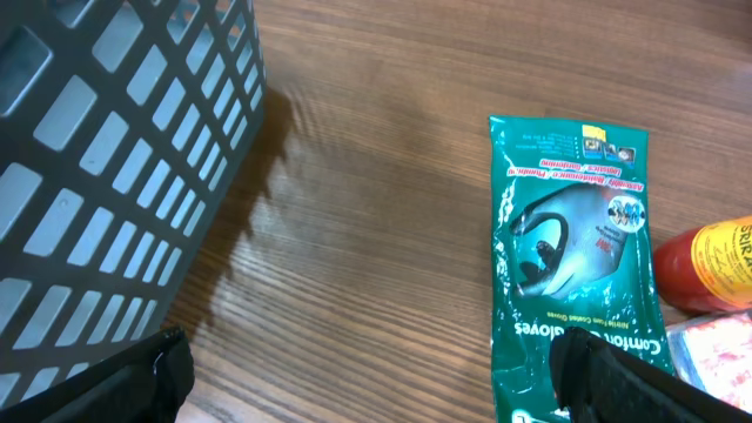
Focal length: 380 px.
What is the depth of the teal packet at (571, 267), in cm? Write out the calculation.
Physical size: about 12.4 cm
Edge pixels: (494, 270), (651, 265)
Size in pixels = sqrt((651 - 494)^2 + (270 - 265)^2) = 157 px
Distance from the camera = focal length * physical size / size in pixels = 380 * 12.4 / 157 = 30.0 cm
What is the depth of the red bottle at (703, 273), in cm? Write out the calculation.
Physical size: about 6.1 cm
Edge pixels: (702, 227), (705, 311)
Size in pixels = sqrt((705 - 702)^2 + (311 - 227)^2) = 84 px
Distance from the camera = focal length * physical size / size in pixels = 380 * 6.1 / 84 = 27.6 cm
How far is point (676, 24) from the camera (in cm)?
39.9
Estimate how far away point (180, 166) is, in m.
0.22
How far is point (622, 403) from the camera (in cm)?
7.3
